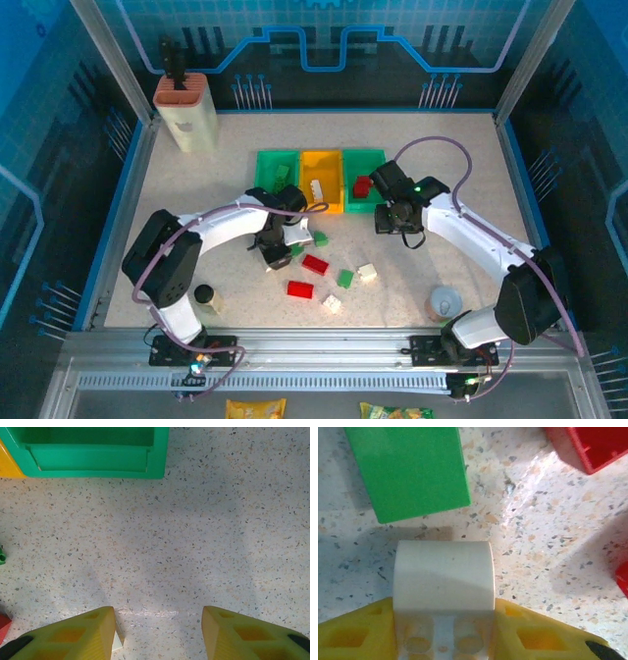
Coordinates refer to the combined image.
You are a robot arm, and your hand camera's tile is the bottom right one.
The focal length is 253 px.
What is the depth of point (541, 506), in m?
0.099
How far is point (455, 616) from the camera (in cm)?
7.8
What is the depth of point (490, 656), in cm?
8.4
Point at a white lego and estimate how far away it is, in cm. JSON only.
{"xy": [443, 582], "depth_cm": 7.8}
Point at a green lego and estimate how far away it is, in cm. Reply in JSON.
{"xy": [404, 446], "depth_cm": 7.3}
